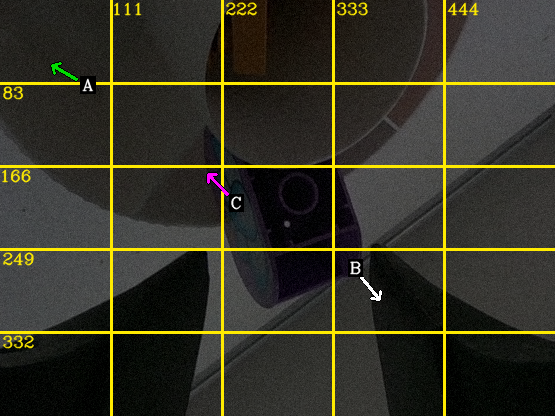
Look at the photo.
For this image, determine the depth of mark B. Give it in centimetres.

12.6 cm.

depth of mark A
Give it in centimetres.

18.5 cm.

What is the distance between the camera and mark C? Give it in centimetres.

16.3 cm.

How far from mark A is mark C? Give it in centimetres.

8.1 cm.

